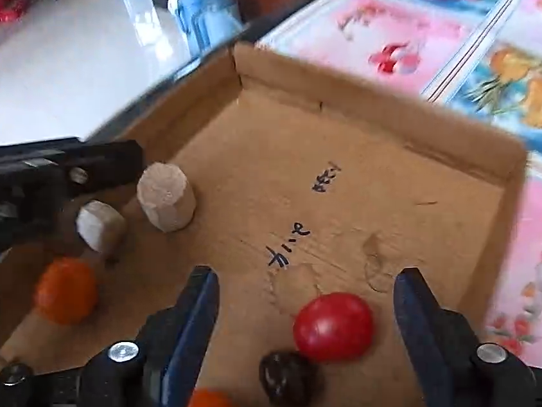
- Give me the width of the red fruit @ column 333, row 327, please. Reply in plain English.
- Around 1.3 inches, I'd say.
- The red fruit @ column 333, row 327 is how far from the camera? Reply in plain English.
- Depth: 5.7 inches.
